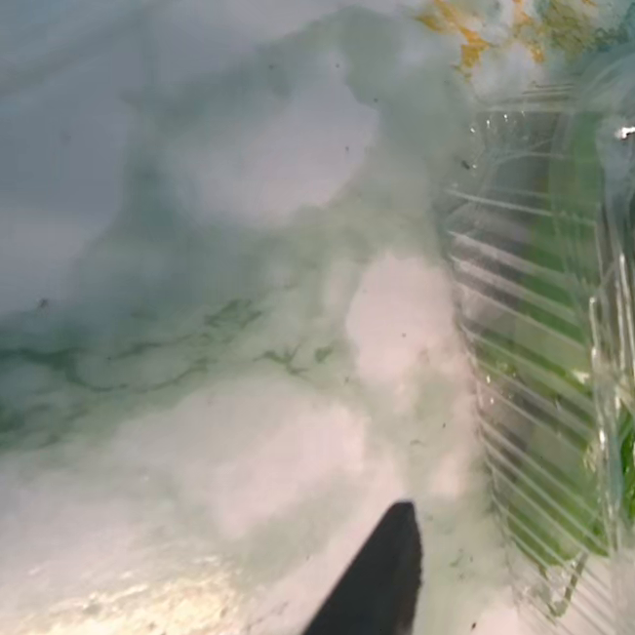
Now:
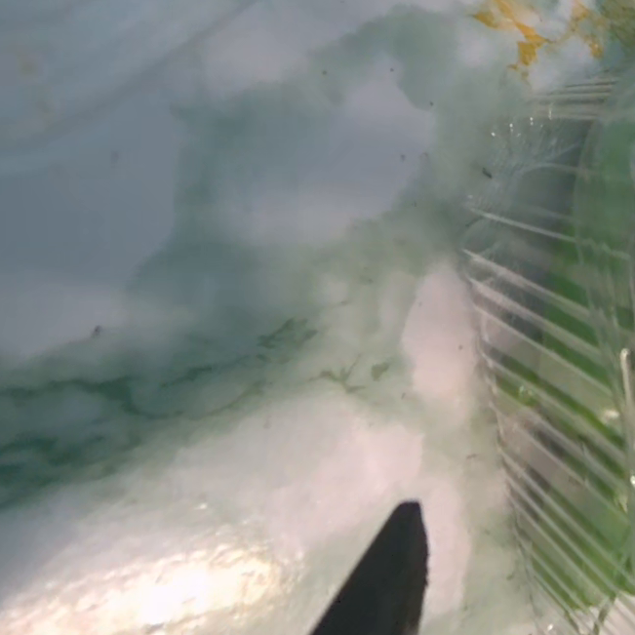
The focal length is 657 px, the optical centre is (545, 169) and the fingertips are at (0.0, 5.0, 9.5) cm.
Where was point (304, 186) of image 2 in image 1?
[250, 173]
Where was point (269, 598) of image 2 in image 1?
[210, 574]
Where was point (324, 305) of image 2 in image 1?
[269, 288]
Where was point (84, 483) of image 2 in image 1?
[27, 451]
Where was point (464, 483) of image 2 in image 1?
[407, 469]
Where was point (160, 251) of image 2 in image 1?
[108, 228]
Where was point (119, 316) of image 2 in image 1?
[65, 290]
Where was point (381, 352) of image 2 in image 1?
[325, 336]
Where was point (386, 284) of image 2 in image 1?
[331, 270]
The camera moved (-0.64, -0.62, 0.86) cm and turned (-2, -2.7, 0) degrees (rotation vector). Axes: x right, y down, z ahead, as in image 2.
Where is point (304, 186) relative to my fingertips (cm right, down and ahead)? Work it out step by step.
In image 1: (250, 173)
Lens distortion: small
With the camera's turn undone = (250, 173) rotated by (2, 2.7, 0) degrees = (286, 150)
Shift in y = 150 − 186 = -36 px
Pixels from centre = 150 − 169 = -19 px
Depth = (focal length × move down − pixels from centre × move ahead) ÷ shift = (657 × (-0.62) − (-19) × 0.86) ÷ (-36) = (-407.34 − (-16.34)) ÷ (-36) = -391 ÷ (-36) = 10.9 cm
Right of the camera = (x − centre x) × depth ÷ focal length = (304 − 545) × 10.9 ÷ 657 = -4.0 cm
Down from the camera = (y − centre y) × depth ÷ focal length = (186 − 169) × 10.9 ÷ 657 = 0.3 cm
Offset = (right, down, depth) − fingertips = (-4.0, 0.3, 10.9) − (0.0, 5.0, 9.5) = (-4.0, -4.7, 1.4) cm
Would closing now pinch that exact spot? no
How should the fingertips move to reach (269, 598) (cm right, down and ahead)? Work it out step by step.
In image 1: (210, 574)
Lens distortion: small
With the camera's turn undone = (210, 574) rotated by (2, 2.7, 0) degrees = (254, 535)
Shift in y = 535 − 598 = -63 px
Pixels from centre = 535 − 169 = 366 px
Depth = (focal length × move down − pixels from centre × move ahead) ÷ shift = (657 × (-0.62) − 366 × 0.86) ÷ (-63) = (-407.34 − 314.76) ÷ (-63) = -722.1 ÷ (-63) = 11.5 cm
Right of the camera ≈ -4.9 cm
Down from the camera ≈ 7.1 cm
Offset = (right, down, depth) − fingertips = (-4.9, 7.1, 11.5) − (0.0, 5.0, 9.5) = (-4.9, 2.1, 2.0) cm
Would closing now pinch that exact spot? no
